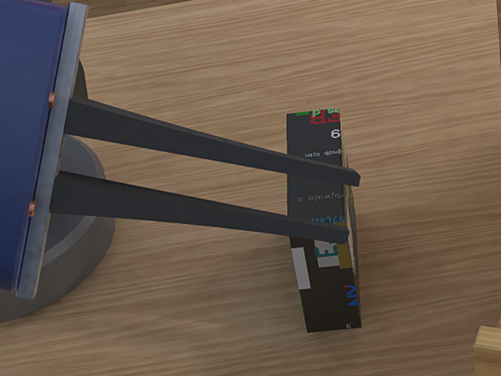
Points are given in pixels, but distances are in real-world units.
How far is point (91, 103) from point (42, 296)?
1.225 feet

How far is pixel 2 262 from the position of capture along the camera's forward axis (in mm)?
498

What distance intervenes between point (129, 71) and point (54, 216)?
17.5 cm

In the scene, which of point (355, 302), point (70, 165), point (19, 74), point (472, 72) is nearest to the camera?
point (19, 74)

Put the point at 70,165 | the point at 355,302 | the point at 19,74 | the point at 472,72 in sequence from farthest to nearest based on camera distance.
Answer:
the point at 472,72 → the point at 70,165 → the point at 355,302 → the point at 19,74

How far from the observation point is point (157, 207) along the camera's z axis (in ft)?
1.674

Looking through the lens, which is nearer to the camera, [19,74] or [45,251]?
[19,74]

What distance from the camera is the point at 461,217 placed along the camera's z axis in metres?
0.883

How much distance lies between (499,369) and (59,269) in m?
0.286

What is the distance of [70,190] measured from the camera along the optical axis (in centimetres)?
50.5

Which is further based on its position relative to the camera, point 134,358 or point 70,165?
point 70,165

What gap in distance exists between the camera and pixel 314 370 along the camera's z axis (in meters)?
0.817

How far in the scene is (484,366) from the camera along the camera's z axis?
673 millimetres

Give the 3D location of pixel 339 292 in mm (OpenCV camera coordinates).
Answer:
(44, 52, 816)

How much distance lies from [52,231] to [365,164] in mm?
184

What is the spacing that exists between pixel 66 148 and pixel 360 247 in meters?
0.178

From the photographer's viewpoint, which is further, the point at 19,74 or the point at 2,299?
the point at 2,299

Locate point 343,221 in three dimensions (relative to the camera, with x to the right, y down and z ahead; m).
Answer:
(0.045, 0.016, 0.784)

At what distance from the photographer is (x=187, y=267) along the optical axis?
0.887m

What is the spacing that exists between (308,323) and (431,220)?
0.101 m

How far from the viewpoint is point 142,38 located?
105.5 cm

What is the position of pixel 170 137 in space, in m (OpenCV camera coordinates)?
(-0.025, -0.016, 0.508)

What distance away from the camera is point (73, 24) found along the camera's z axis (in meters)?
0.506
